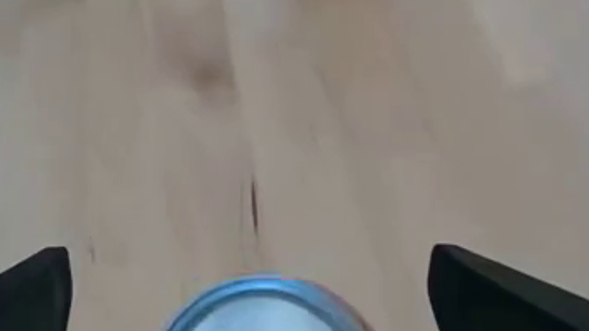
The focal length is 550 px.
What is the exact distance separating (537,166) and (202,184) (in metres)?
0.165

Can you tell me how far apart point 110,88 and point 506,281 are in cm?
28.6

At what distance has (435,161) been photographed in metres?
0.292

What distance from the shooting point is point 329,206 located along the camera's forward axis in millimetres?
281

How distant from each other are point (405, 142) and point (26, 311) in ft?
0.800

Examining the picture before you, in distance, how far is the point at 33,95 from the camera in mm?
331

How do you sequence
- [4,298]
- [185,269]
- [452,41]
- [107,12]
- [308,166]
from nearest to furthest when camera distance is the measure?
[4,298]
[185,269]
[308,166]
[452,41]
[107,12]

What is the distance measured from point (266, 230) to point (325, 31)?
0.438ft

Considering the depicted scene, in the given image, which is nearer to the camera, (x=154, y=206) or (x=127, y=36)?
(x=154, y=206)

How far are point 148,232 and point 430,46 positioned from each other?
0.189 metres

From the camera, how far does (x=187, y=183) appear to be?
0.292 m

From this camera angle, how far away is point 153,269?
0.269 m

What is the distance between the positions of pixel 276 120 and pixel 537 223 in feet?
0.447

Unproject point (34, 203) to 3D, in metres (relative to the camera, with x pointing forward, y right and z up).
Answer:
(0.291, -0.147, -0.021)

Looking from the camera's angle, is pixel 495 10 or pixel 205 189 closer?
pixel 205 189

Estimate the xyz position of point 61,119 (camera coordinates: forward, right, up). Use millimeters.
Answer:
(320, -143, 29)

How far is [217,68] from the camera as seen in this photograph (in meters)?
0.331

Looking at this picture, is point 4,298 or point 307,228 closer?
point 4,298

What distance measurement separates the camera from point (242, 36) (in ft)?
1.123

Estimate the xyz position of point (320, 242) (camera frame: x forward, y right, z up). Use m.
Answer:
(0.272, 0.011, -0.038)

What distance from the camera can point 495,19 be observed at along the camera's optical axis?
0.334 metres

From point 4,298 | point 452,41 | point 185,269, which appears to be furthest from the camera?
point 452,41

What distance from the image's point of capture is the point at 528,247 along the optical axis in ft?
0.876
